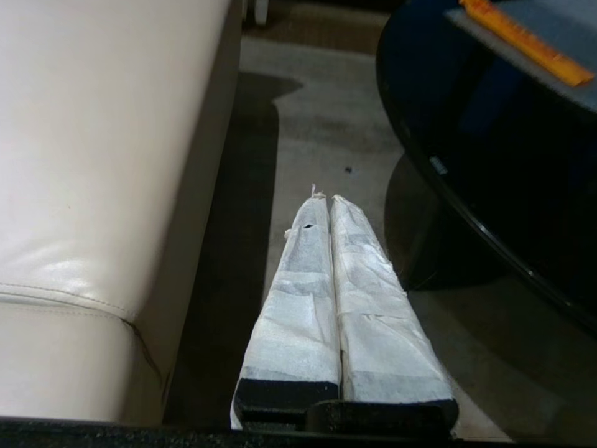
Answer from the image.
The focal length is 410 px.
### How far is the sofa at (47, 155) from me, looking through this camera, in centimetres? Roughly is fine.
40

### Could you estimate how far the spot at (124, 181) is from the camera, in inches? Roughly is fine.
15

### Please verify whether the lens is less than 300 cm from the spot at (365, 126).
yep

